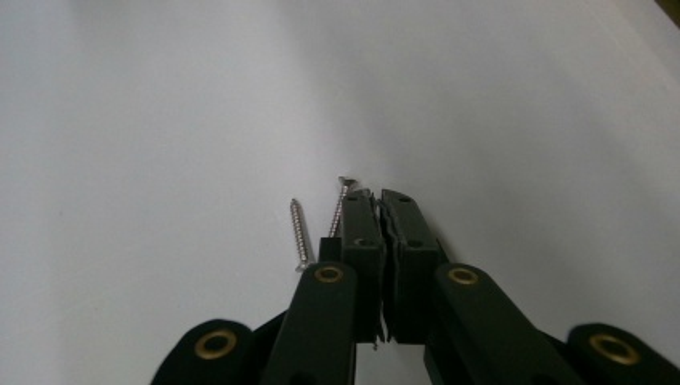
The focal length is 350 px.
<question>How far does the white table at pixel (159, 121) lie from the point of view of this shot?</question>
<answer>It's about 131 mm away.</answer>
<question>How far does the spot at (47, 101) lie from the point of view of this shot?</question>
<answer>It's about 138 mm away.</answer>
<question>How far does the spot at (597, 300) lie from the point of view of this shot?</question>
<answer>It's about 100 mm away.</answer>
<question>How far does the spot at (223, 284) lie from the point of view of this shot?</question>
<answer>It's about 110 mm away.</answer>
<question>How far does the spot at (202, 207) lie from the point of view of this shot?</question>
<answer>It's about 119 mm away.</answer>
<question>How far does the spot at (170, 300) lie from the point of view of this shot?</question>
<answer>It's about 109 mm away.</answer>
